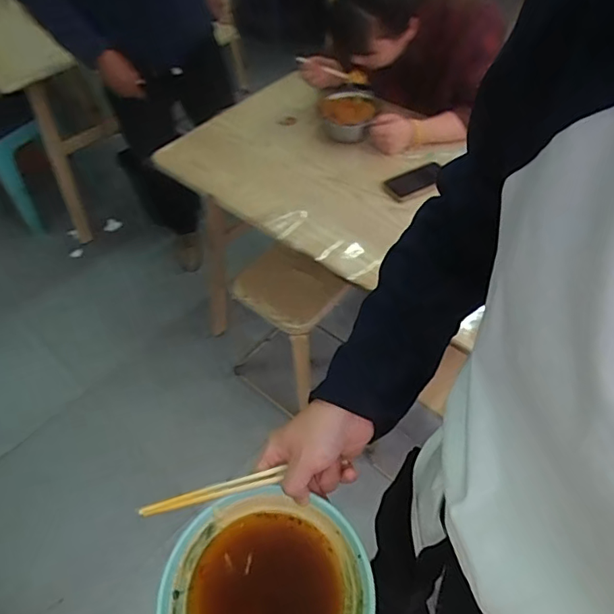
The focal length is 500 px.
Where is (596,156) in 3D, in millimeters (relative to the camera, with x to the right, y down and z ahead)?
(138, -71, 239)

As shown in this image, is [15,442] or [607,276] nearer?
[607,276]

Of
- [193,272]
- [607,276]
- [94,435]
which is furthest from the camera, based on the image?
[193,272]

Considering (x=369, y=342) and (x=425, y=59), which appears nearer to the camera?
(x=369, y=342)

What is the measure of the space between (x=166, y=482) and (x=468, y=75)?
139.6 cm

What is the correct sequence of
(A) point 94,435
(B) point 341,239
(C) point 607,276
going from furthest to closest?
(A) point 94,435
(B) point 341,239
(C) point 607,276

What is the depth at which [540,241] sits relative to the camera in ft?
0.916

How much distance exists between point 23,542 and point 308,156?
4.271ft

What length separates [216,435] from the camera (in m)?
1.579

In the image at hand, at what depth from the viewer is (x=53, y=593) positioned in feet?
4.307

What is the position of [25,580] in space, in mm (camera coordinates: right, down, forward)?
(-739, 720, 1322)

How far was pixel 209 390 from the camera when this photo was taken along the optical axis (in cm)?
167.3

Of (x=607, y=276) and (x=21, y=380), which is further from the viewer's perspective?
(x=21, y=380)

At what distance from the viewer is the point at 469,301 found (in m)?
0.483

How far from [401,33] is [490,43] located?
0.267 metres

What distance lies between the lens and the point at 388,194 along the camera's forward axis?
1.141 m

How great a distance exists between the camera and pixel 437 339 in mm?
492

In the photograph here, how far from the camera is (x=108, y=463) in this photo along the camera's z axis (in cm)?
151.1

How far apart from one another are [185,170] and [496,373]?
39.47 inches

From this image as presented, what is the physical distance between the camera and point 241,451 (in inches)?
62.25

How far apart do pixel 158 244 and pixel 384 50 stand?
120.3 cm

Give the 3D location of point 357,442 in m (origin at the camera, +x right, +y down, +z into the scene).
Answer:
(0.048, 0.128, 0.477)

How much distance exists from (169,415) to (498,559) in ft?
4.648
